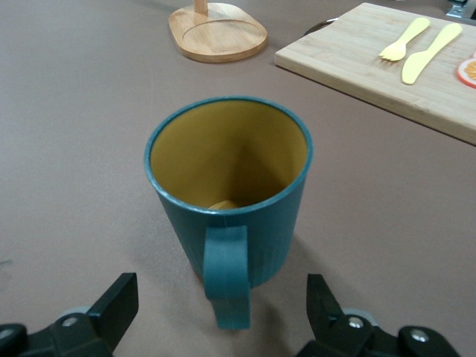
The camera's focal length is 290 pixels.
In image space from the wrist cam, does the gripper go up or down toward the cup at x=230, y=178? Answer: up
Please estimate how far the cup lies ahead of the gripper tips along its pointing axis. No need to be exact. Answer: 2 inches
